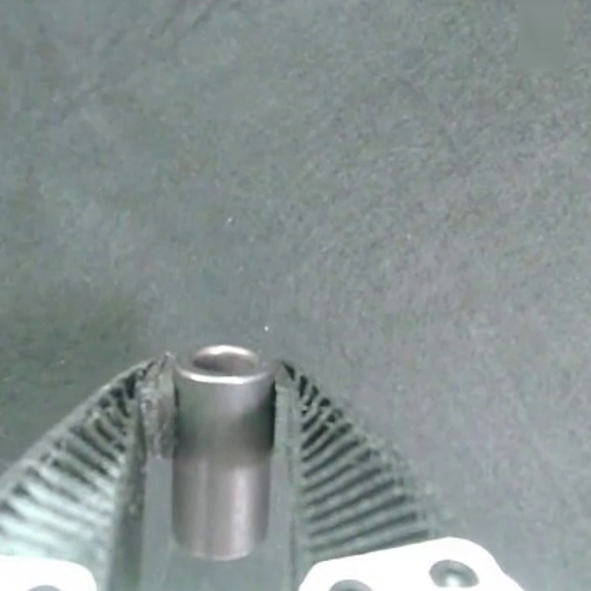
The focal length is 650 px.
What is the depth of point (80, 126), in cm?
18.6
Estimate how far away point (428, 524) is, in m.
0.09
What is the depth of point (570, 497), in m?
0.18
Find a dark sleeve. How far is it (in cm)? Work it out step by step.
Location: (218, 491)
Edges: (224, 345), (224, 560)
Size in the image = 560 − 345 = 215 px
Real size ≈ 4.2 cm
Depth = focal length × real size ÷ size in the image = 650 × 4.2 ÷ 215 = 12.7 cm
